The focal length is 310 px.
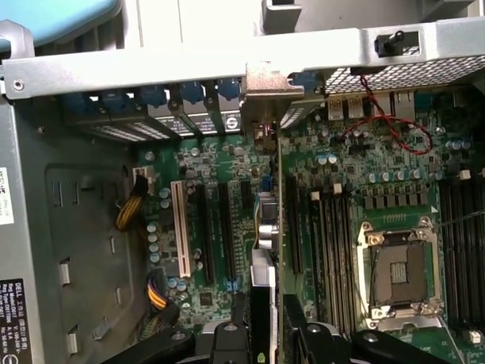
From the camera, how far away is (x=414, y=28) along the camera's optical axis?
138 mm

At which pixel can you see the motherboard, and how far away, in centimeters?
(343, 166), 28.9 centimeters

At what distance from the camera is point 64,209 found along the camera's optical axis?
171 mm

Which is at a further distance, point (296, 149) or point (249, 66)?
point (296, 149)

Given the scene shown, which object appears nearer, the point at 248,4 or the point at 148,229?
the point at 148,229

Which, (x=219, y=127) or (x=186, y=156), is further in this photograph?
(x=186, y=156)

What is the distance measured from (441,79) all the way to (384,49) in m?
0.134

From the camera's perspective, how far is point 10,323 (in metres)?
0.140

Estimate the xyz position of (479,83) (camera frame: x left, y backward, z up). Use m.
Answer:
(-0.178, -0.235, 0.074)

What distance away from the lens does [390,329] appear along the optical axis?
0.287 m

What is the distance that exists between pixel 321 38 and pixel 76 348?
0.200m

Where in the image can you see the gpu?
(265, 268)

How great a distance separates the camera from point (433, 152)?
290 mm

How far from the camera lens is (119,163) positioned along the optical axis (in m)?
0.260

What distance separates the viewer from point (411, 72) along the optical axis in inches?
8.25

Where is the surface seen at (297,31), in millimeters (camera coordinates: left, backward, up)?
(-53, -300, 145)

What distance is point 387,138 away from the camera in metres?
0.289

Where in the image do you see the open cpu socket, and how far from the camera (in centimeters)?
(396, 268), 29.0 centimeters

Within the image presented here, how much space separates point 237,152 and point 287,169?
0.049 meters

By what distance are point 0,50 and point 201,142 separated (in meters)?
0.155
